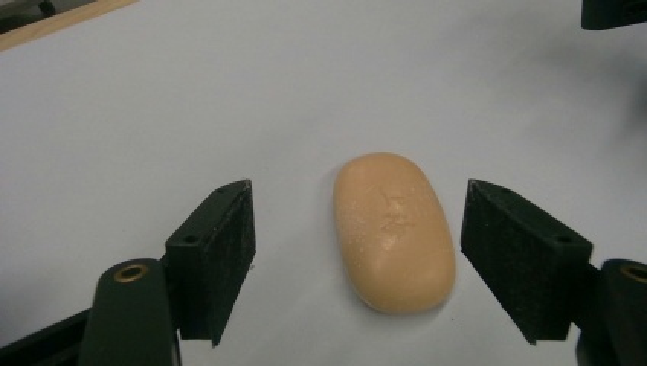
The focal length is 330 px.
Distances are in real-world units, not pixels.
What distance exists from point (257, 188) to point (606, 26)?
0.23 m

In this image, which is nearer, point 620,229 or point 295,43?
point 620,229

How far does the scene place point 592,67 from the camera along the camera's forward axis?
0.898ft

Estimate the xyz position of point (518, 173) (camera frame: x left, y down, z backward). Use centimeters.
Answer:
(-12.6, -0.7, -21.3)

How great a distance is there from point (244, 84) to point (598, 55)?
0.30m

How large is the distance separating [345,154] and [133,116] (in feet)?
0.52

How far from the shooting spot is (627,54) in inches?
11.15

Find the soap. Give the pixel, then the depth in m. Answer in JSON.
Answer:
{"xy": [392, 229], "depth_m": 0.165}

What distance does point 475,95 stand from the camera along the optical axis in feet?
0.83

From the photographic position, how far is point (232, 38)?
297mm

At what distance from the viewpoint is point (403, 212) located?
0.17 metres

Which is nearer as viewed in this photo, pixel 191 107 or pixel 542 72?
pixel 191 107

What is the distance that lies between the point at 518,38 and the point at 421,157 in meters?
0.18

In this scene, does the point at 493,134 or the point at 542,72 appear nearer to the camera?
the point at 493,134

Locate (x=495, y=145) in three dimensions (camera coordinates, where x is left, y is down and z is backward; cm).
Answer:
(-11.8, -2.6, -22.6)

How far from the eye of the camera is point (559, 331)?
0.224 ft

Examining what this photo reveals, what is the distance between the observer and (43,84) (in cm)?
26.3

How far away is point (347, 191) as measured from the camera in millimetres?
182
